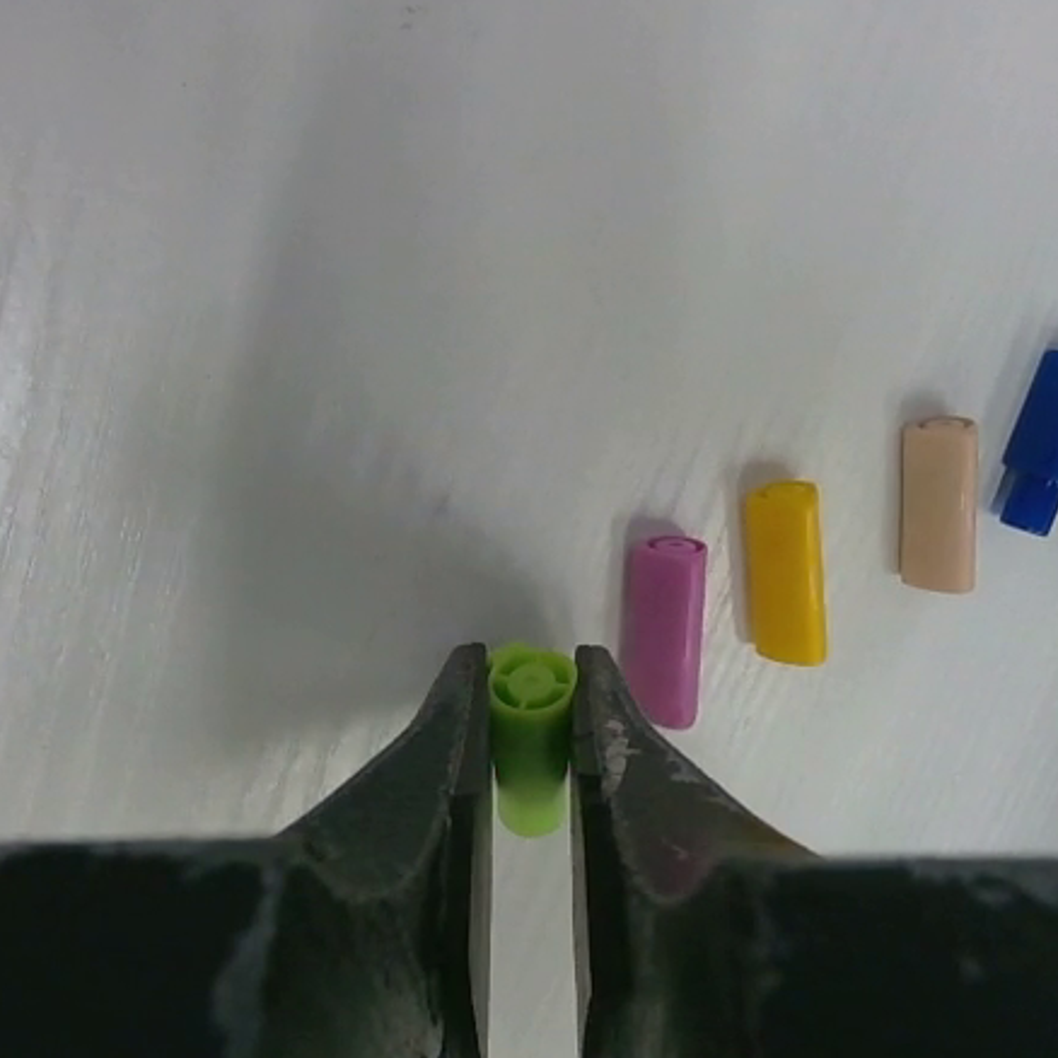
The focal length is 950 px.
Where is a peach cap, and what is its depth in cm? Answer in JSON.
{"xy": [938, 503], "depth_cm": 16.6}
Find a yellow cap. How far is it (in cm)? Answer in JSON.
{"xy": [783, 571], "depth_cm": 15.7}
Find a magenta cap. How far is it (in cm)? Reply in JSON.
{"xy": [665, 624], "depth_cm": 15.2}
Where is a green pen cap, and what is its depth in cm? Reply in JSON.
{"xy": [535, 728], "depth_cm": 13.0}
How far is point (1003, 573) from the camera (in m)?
0.18
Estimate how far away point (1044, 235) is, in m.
0.16
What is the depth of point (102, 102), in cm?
10.9
